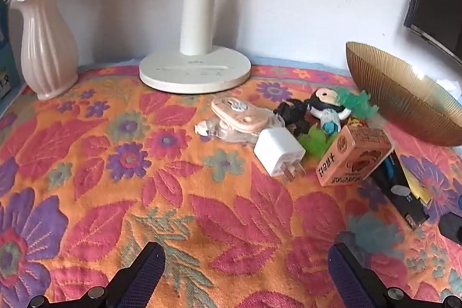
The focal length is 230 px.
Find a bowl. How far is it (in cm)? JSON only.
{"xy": [409, 99], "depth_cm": 20.4}
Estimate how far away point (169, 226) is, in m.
0.14
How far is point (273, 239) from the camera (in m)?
0.14
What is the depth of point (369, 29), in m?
0.36
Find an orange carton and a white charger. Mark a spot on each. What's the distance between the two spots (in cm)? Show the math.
Orange carton: at (360, 147), depth ≈ 14.1 cm
White charger: at (279, 152), depth ≈ 16.6 cm
Offset across the image ≈ 5.3 cm
Depth offset = 16.6 − 14.1 = 2.5 cm
Straight-line distance = √(offset across the image² + depth offset²) = √(5.3² + 2.5²) = 5.9 cm
